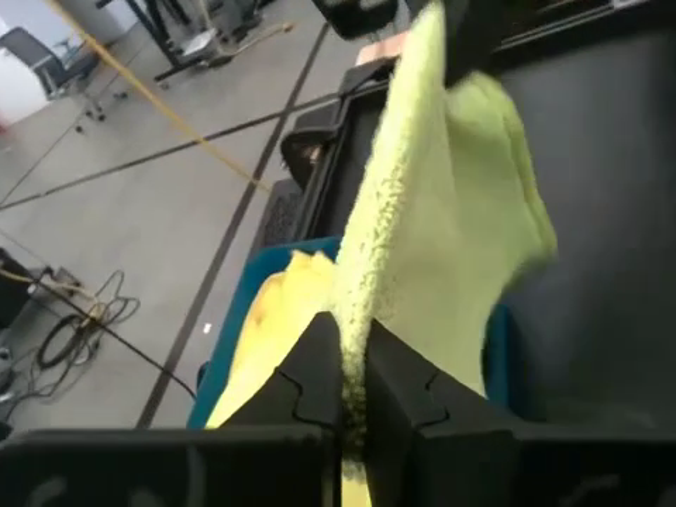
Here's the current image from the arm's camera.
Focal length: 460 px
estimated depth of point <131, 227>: 270.8 centimeters
